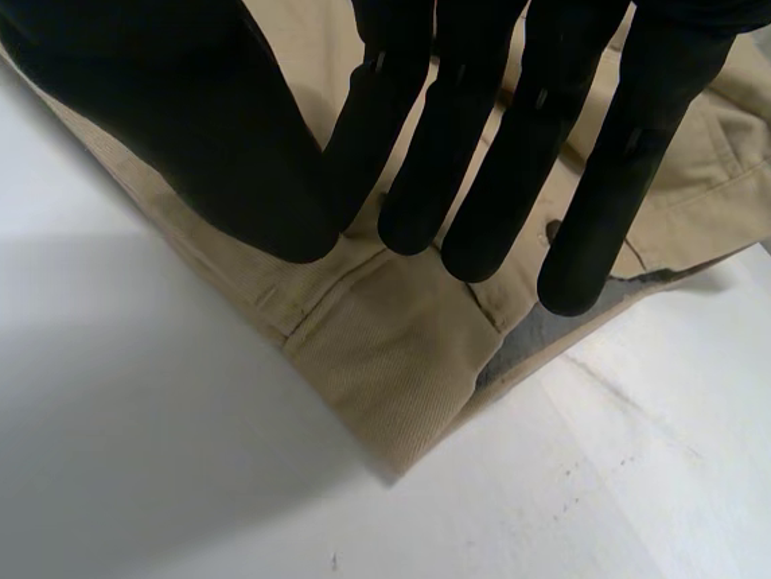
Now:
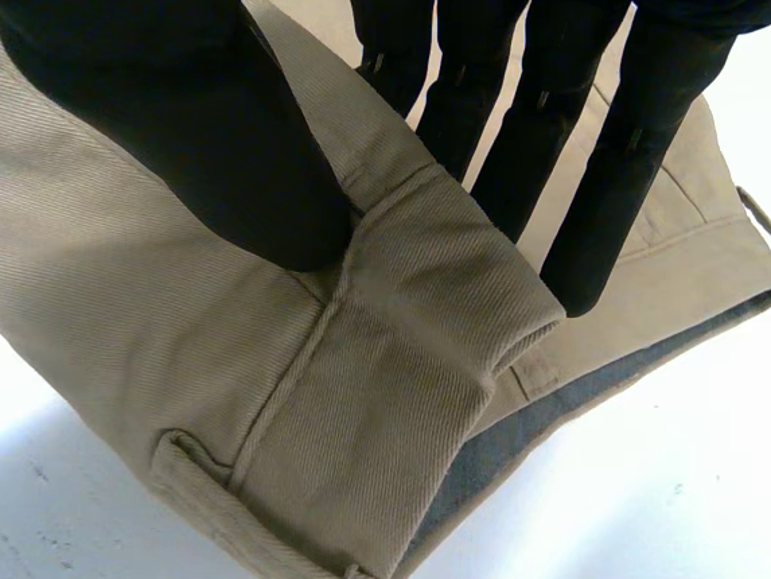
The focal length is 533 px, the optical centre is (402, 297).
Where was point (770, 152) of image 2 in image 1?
out of view
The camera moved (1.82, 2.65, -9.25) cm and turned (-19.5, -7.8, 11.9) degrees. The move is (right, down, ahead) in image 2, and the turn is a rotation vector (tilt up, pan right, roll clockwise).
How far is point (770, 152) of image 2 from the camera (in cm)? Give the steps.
In image 1: out of view, so can't triangulate
Estimated depth ~ 36.6 cm
